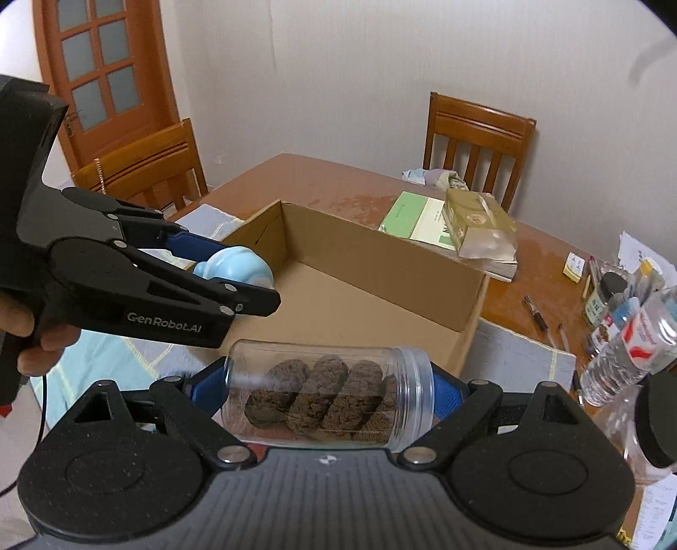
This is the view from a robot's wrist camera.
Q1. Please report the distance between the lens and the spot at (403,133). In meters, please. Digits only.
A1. 1.137

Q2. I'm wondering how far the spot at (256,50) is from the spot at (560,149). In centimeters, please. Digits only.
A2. 140.8

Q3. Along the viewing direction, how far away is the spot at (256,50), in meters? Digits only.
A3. 1.189

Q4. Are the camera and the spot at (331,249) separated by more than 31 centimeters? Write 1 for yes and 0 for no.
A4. 1

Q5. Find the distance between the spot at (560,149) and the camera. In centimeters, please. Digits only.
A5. 79.6

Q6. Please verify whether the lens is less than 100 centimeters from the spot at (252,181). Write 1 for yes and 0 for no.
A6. 1

